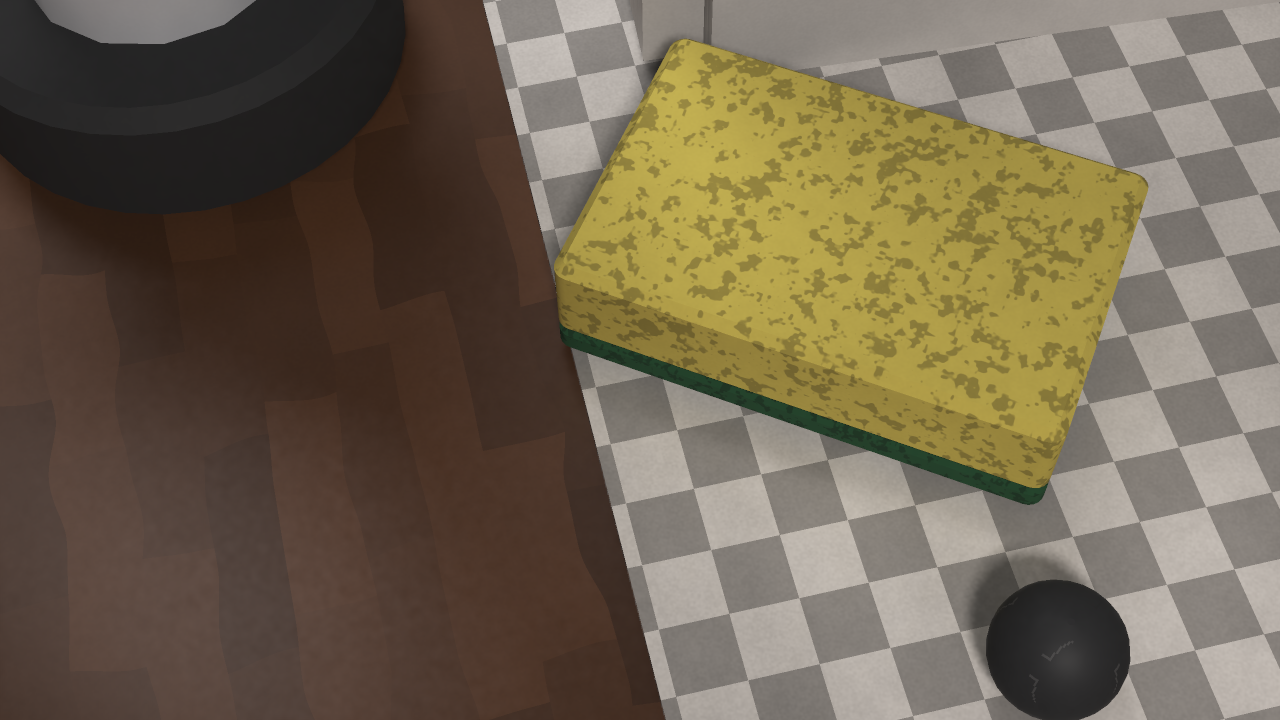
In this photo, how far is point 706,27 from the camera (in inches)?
15.80

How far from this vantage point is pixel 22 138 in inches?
14.86

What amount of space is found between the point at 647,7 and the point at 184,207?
11.1cm

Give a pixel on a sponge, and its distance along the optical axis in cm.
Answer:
(851,266), 34.7 cm

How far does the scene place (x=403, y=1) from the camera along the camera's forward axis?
426mm

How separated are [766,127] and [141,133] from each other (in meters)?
0.129

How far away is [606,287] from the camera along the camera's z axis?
1.136 ft

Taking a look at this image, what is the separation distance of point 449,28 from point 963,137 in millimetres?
130

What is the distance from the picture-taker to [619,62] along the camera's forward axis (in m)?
0.412

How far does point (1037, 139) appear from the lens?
398 millimetres

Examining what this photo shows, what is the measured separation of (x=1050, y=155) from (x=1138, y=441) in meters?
0.060

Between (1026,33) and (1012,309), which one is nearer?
(1012,309)

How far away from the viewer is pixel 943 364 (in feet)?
1.097

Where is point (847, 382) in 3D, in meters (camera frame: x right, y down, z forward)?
(0.039, 0.004, 0.338)

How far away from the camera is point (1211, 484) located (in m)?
0.351

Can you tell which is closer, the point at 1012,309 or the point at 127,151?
the point at 1012,309

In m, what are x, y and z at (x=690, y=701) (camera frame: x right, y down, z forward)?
(0.009, 0.063, 0.329)

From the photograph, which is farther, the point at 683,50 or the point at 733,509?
the point at 683,50
